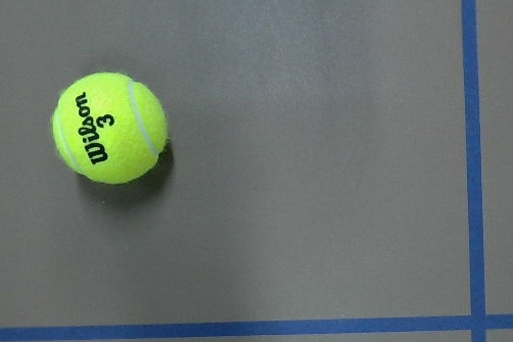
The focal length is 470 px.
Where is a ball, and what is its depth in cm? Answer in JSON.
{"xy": [108, 120], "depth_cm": 27.0}
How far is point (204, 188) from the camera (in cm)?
33.2
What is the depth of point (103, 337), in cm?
33.5
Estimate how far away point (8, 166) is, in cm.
33.7
